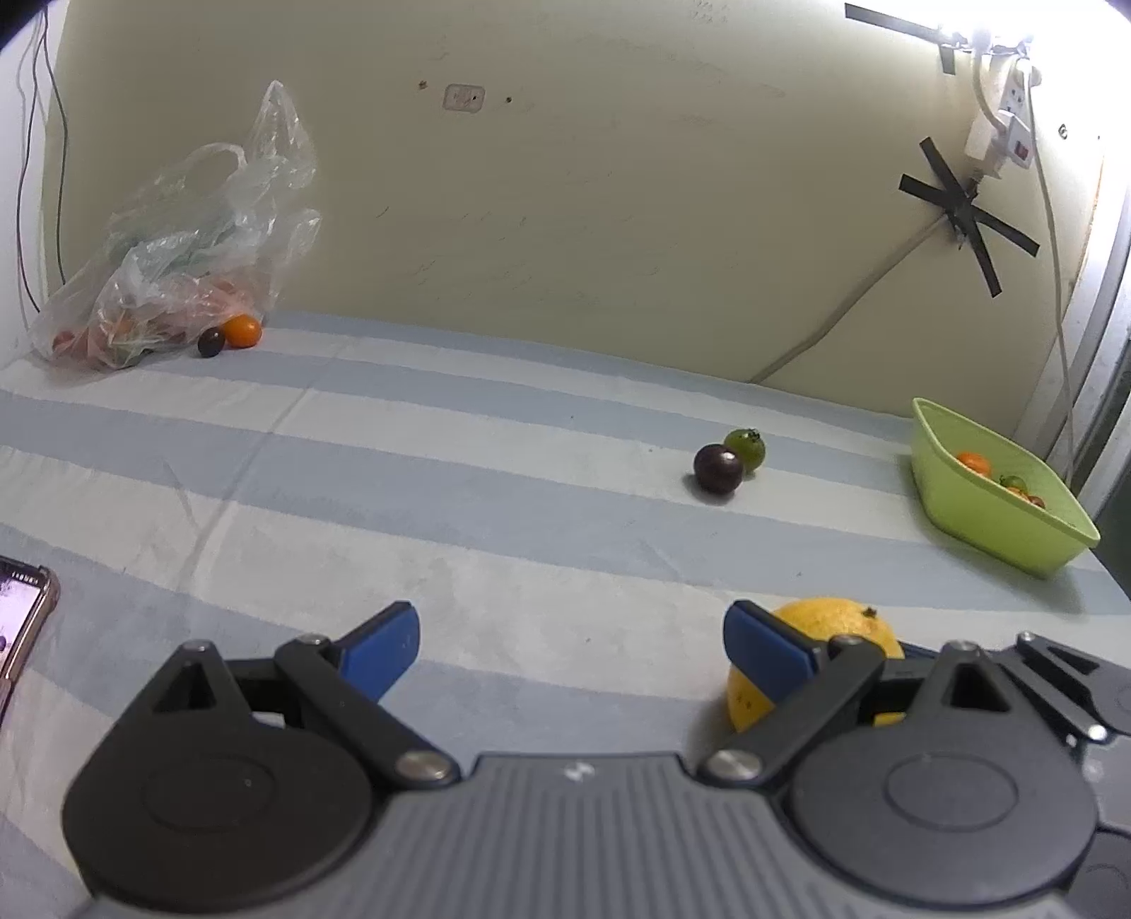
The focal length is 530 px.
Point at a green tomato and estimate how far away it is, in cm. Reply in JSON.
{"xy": [743, 442], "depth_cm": 30.9}
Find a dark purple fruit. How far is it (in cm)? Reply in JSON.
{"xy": [716, 467], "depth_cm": 28.6}
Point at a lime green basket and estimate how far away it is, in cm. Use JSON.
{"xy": [968, 505], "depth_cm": 28.7}
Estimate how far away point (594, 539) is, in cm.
24.3
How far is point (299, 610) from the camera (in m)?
0.174
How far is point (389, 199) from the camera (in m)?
0.397
